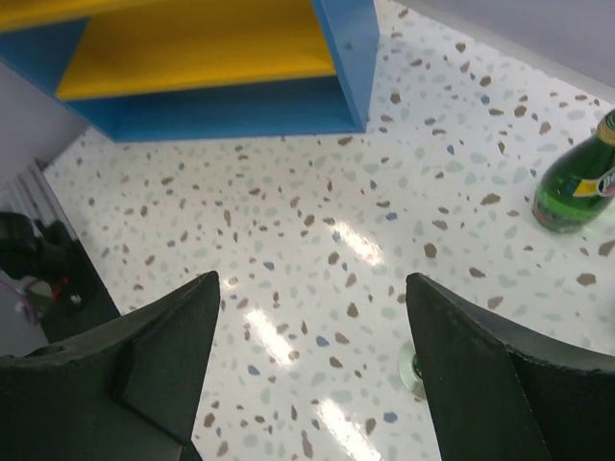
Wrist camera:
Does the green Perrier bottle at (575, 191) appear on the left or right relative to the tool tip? right
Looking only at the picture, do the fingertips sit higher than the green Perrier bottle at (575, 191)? no
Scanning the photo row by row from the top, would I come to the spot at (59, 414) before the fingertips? no
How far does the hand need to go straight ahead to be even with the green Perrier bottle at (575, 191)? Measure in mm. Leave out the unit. 182
